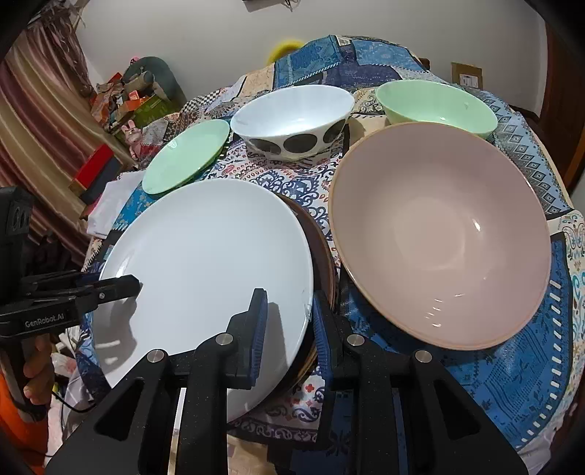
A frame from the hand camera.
- the point at (184, 272) depth estimate: 16.3cm
- estimated 3D distance, the spotted white bowl at pixel (293, 117) to the green plate at pixel (187, 157): 19.9cm
- camera-to-brown plate at pixel (324, 256) distance: 14.0cm
- camera-to-green plate at pixel (187, 157) distance: 35.0cm
